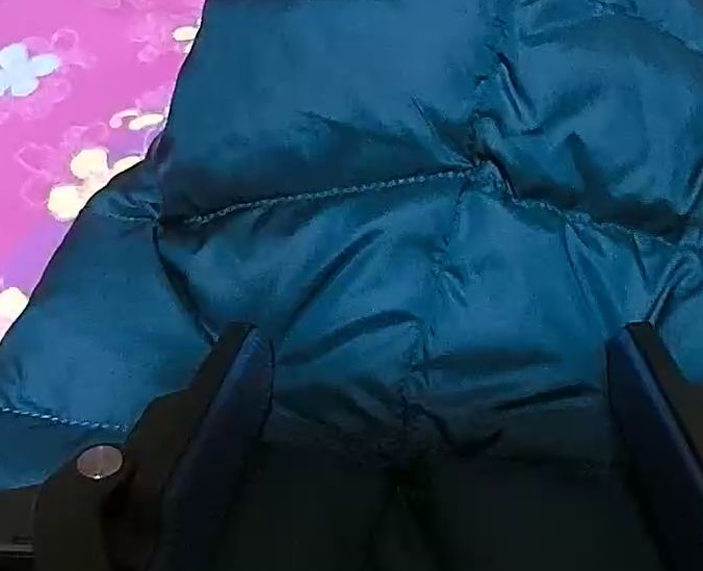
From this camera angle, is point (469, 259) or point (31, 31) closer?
point (469, 259)

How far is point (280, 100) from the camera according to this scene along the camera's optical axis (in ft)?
0.42

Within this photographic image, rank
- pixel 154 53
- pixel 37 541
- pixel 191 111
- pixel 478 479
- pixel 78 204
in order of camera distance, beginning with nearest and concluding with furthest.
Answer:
pixel 37 541, pixel 478 479, pixel 191 111, pixel 78 204, pixel 154 53

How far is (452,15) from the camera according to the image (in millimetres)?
125

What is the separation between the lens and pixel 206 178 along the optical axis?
132 millimetres

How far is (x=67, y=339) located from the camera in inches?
4.97

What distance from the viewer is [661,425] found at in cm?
8.3

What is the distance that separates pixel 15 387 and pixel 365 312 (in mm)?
76

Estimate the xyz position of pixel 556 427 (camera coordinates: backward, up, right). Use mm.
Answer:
(-112, -27, 37)

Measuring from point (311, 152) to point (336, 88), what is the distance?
14 mm

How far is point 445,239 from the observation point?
12.1cm

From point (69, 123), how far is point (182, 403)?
8.23 inches

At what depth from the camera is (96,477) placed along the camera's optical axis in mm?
77

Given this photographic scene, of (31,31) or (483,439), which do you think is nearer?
(483,439)

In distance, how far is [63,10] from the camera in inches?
11.84

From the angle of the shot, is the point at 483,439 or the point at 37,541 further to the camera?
the point at 483,439

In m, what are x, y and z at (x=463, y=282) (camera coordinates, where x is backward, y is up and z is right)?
(-0.119, 0.000, 0.021)

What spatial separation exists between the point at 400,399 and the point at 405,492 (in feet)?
0.06

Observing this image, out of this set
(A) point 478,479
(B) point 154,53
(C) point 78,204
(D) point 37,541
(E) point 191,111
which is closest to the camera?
(D) point 37,541

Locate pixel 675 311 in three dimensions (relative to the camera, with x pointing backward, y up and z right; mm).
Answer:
(-116, -7, 63)

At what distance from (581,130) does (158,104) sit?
200 millimetres

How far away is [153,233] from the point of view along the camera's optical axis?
0.14 meters

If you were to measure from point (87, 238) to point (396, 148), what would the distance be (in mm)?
75
